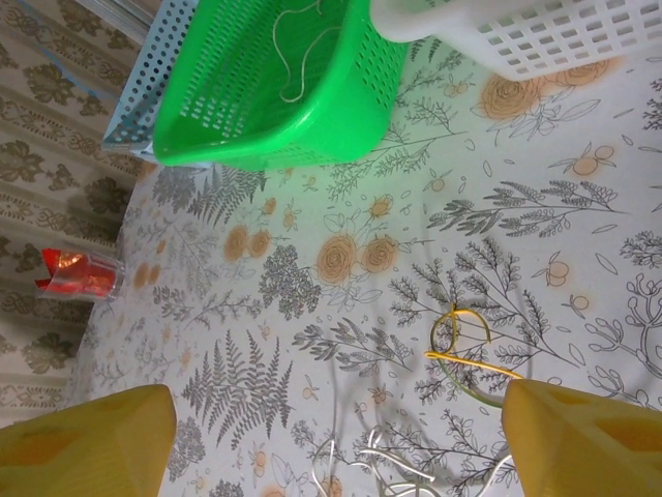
Operator: Quick check: is the green basket seen at (x=223, y=113) on the right side of the gripper? True or false?
Robot: false
Operator: Is the green basket seen at (x=223, y=113) closer to the camera or farther from it than the white basket seen at (x=522, y=38)?
Robot: farther
Operator: For the green basket seen at (x=223, y=113) to end up at the white basket seen at (x=522, y=38), does it shift right or left?
Robot: right
